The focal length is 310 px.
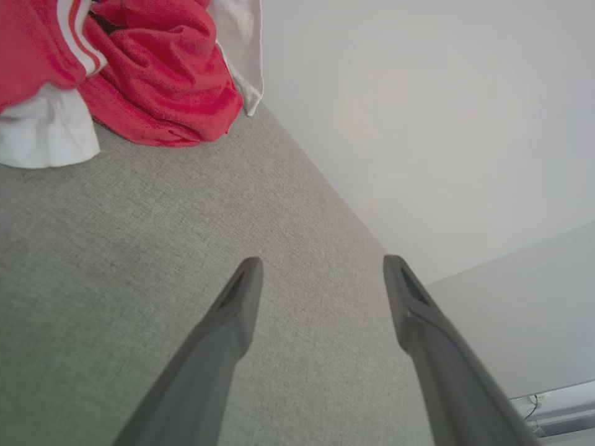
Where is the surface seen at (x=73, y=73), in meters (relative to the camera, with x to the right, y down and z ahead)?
(-0.102, -0.068, 0.142)

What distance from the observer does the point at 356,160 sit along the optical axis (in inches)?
23.48

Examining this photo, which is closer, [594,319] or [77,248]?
[77,248]

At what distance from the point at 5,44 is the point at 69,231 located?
75 mm

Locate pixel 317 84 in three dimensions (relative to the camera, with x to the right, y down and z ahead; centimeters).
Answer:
(3.4, -23.5, 50.6)

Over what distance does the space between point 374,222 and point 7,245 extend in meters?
0.647

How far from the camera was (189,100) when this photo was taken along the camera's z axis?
19.2cm

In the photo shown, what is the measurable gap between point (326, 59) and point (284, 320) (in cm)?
42.7

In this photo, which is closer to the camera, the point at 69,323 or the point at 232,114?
the point at 69,323

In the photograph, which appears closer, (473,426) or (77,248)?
(473,426)

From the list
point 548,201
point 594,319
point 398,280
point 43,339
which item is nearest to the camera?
point 398,280

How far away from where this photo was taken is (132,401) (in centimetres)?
13.5

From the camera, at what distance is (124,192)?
16.8 cm

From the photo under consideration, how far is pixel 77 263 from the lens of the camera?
0.140 meters

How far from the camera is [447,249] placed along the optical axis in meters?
0.728

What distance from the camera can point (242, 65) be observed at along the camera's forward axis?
277 millimetres

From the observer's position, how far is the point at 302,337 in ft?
0.723

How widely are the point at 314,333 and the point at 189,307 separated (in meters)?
0.101

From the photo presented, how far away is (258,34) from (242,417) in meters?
0.281

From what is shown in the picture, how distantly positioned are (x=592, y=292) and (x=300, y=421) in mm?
997

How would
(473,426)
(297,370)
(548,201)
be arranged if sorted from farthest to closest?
(548,201) > (297,370) > (473,426)

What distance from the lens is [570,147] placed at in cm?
51.5

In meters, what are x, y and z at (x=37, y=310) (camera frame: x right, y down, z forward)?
(-0.101, 0.034, 0.124)
